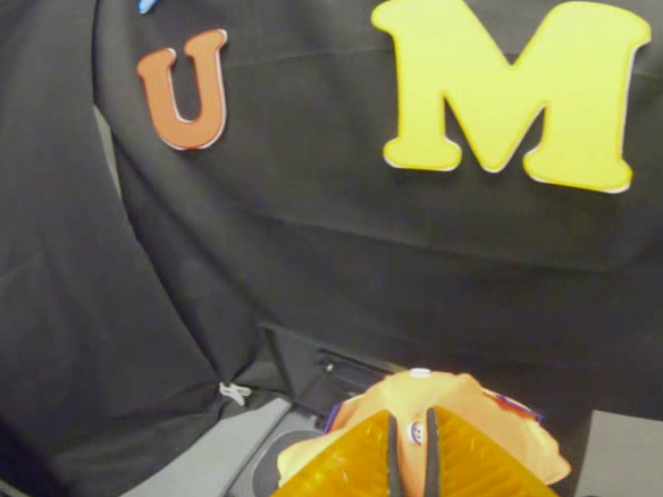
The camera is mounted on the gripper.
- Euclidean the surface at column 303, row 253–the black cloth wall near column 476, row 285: 367 millimetres.
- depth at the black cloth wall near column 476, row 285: 613 millimetres.
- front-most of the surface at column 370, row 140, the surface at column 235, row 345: The surface at column 370, row 140.
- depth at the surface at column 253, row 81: 566 millimetres.
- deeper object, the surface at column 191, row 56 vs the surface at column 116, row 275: The surface at column 116, row 275.
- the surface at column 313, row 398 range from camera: 510 millimetres.
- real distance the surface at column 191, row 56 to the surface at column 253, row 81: 185 millimetres.
